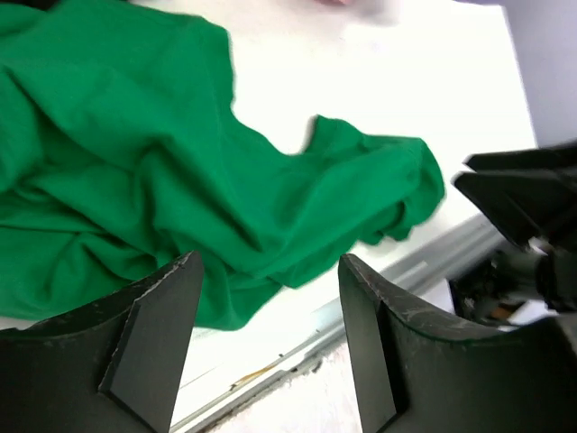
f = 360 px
Tell me if the spot at <304, 355> is beyond 700 mm from the camera.
[A] Yes
[B] No
B

Measure how far the spot at <302, 54> and the spot at <444, 203> are from each other.
[A] 380 mm
[B] 254 mm
B

Check whether the distance from the camera to the spot at <374, 23> exceeds 300 mm.
[A] Yes
[B] No
A

What distance is the spot at <509, 108> from the camera at?
[A] 908 mm
[B] 548 mm
[C] 331 mm
B

Is the spot at <302, 54> or the spot at <444, 203> the nearer one?
[A] the spot at <302, 54>
[B] the spot at <444, 203>
A

